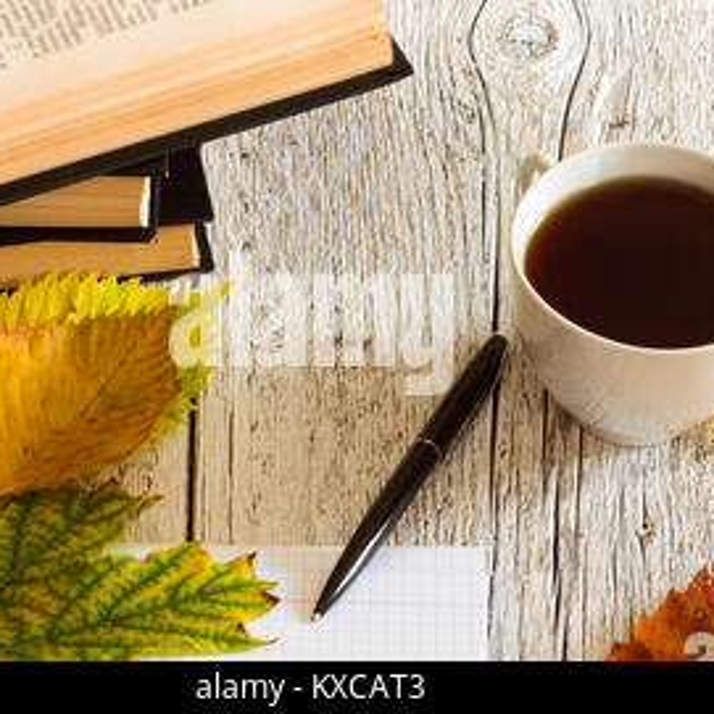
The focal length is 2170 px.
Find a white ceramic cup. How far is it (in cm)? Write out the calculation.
Location: (636, 370)
Edge pixels: (641, 146), (644, 443)
Apparent size = sqrt((644 - 641)**2 + (443 - 146)**2) = 297 px
True size ~ 8.8 cm
Distance = focal length * true size / apparent size = 2170 * 8.8 / 297 = 64.3 cm
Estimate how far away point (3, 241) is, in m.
0.69
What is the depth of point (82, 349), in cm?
67.2
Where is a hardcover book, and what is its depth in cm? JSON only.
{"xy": [9, 256], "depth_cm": 70.0}
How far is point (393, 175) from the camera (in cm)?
73.8
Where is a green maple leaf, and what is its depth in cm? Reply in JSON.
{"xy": [30, 588], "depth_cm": 64.8}
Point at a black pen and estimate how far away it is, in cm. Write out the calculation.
Location: (417, 467)
Edge pixels: (314, 617), (504, 338)
Apparent size = sqrt((504 - 314)**2 + (617 - 338)**2) = 338 px
True size ~ 10.4 cm
Distance = focal length * true size / apparent size = 2170 * 10.4 / 338 = 66.8 cm
